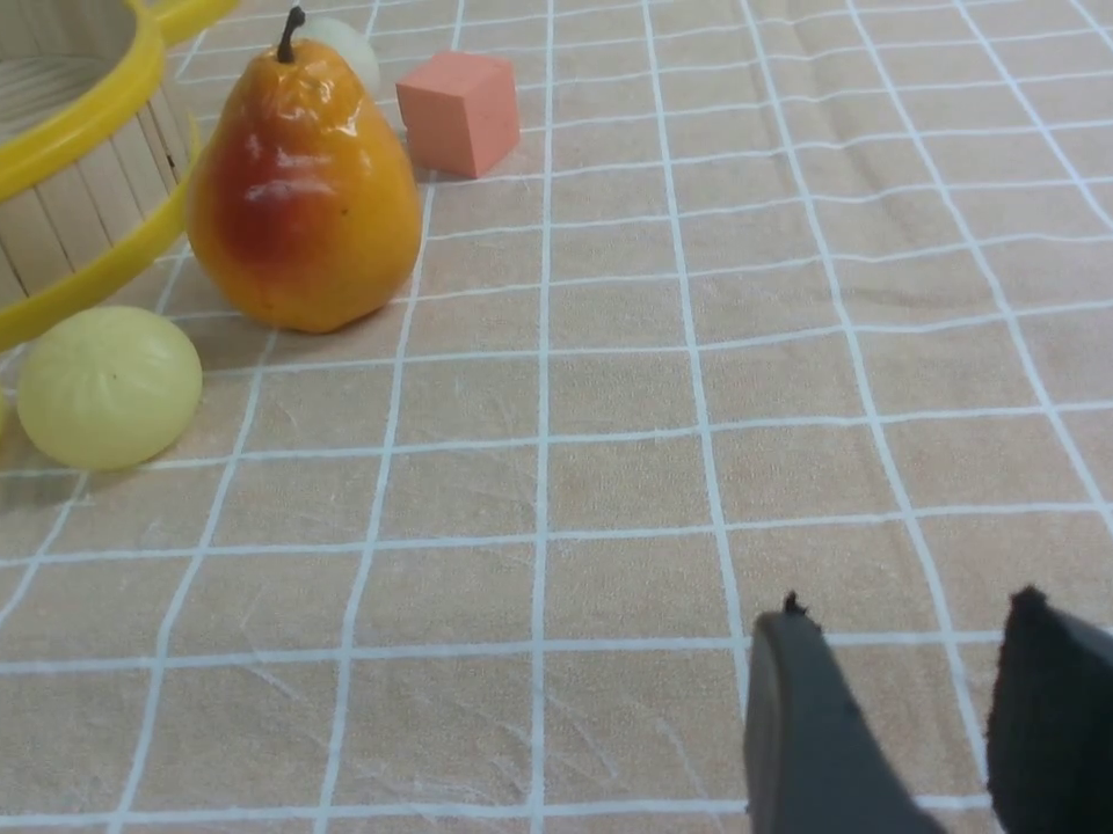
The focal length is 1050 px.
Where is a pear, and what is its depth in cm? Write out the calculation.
Position in the image: (300, 196)
Endpoints: (214, 131), (420, 231)
Size in the image = sqrt((420 - 214)^2 + (231 - 131)^2) = 229 px
True size: about 7.3 cm
Distance from the camera = focal length * true size / size in the image = 1050 * 7.3 / 229 = 33.5 cm
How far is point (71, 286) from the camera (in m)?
0.39
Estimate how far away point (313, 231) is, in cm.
33.0
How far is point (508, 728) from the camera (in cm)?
24.8
